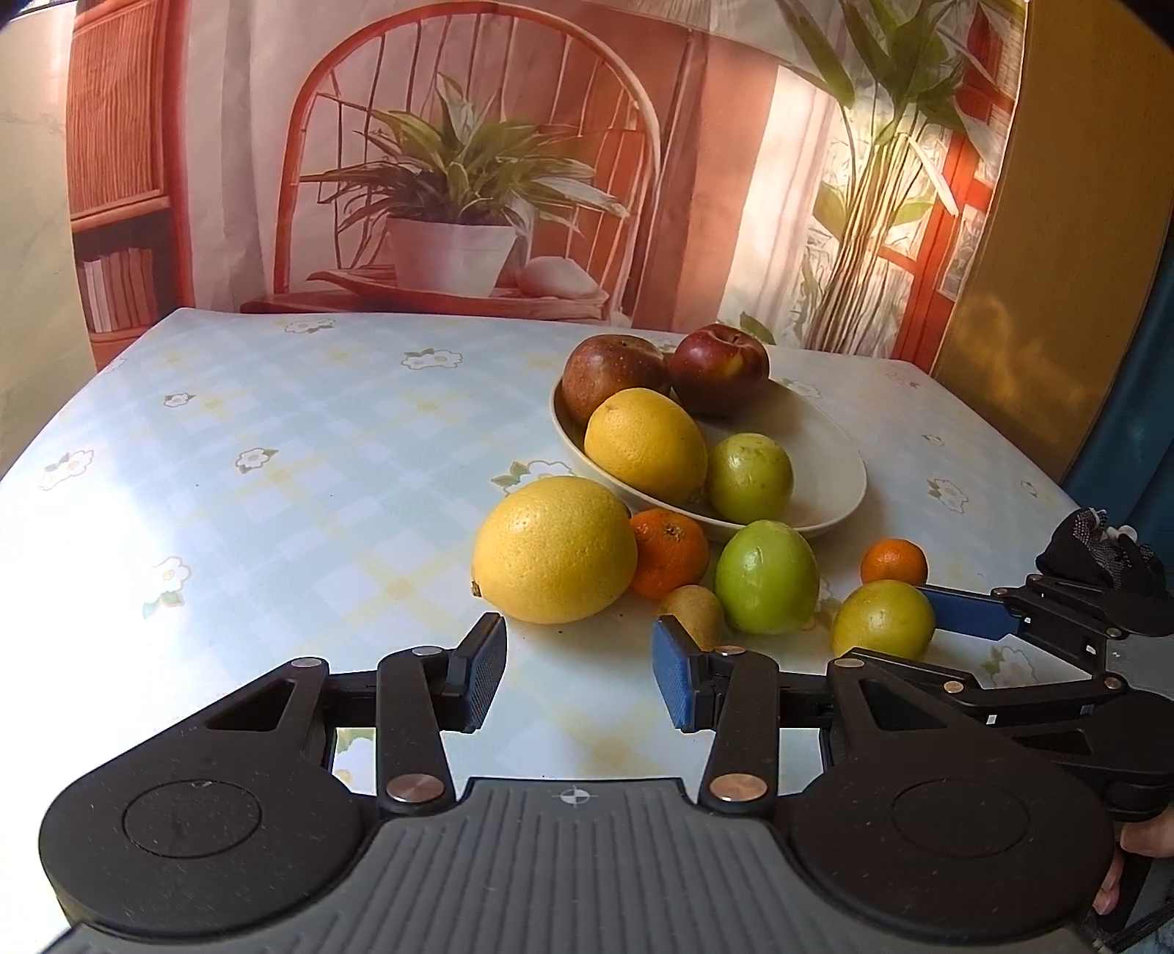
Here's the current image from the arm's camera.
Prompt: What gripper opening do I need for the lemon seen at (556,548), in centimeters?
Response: 5.7 cm

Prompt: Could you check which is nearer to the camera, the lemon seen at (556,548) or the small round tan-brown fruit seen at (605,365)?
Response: the lemon

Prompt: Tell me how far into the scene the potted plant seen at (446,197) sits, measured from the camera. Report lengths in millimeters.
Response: 477 mm

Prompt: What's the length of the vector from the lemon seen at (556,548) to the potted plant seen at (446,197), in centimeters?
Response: 45.3 cm

